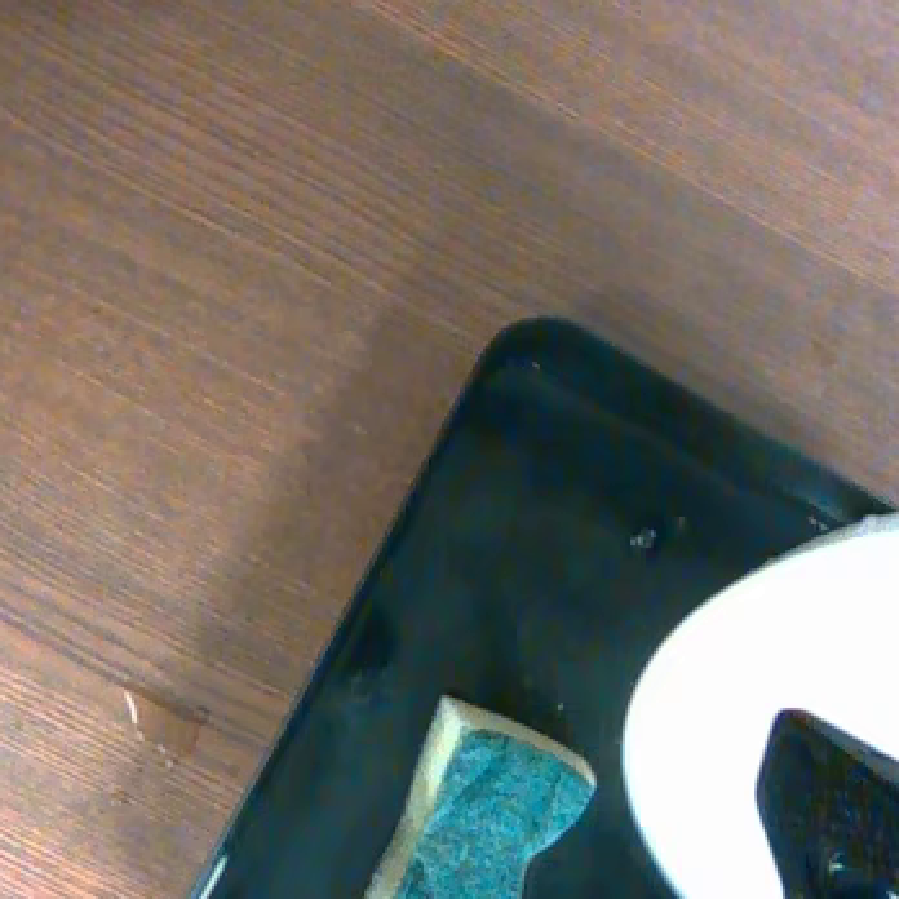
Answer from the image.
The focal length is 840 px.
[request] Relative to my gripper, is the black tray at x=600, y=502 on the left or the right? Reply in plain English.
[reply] Right, I think.
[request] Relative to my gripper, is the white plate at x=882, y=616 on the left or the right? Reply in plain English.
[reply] Right, I think.
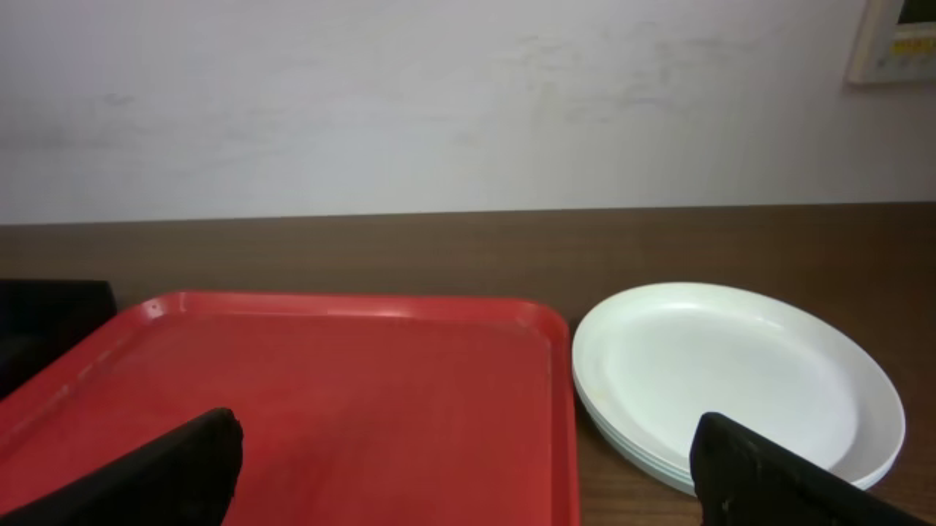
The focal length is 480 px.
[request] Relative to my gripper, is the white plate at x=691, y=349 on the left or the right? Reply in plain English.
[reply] Right, I think.
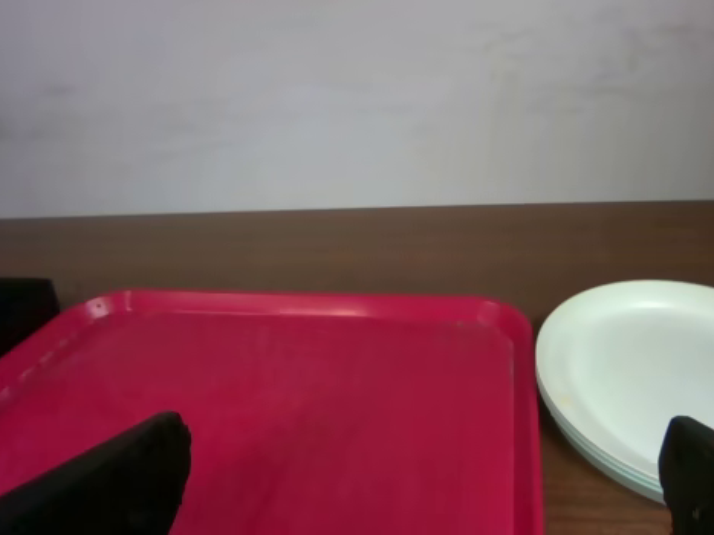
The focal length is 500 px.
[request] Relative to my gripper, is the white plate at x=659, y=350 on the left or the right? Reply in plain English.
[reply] Right, I think.
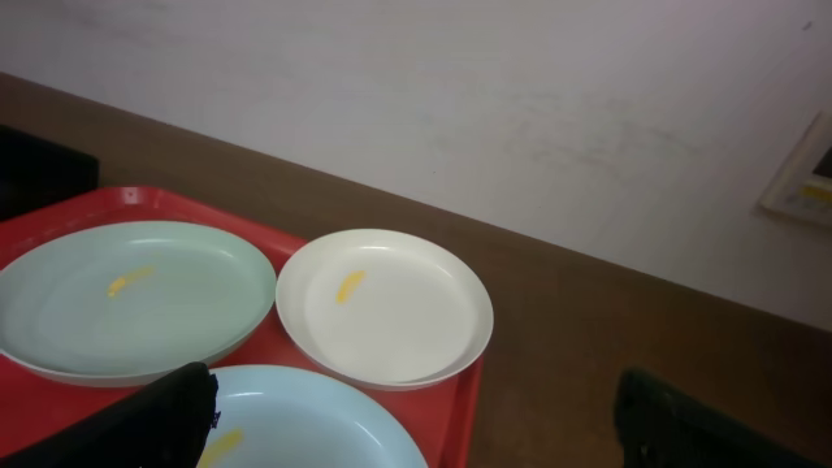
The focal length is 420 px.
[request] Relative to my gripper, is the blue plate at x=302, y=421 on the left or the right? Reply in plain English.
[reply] Left, I think.
